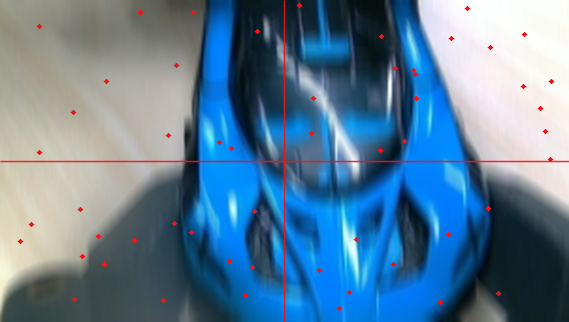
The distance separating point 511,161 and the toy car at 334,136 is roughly 7cm.
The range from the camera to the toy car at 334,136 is 8cm.
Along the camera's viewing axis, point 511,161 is 12cm out.
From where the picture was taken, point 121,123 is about 13cm away.
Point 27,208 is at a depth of 11cm.
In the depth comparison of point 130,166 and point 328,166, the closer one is point 328,166.
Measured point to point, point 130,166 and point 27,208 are 3cm apart.
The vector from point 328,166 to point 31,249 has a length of 8cm.
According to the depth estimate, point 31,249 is 11cm from the camera.
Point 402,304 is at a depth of 7cm.
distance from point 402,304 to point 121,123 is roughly 10cm
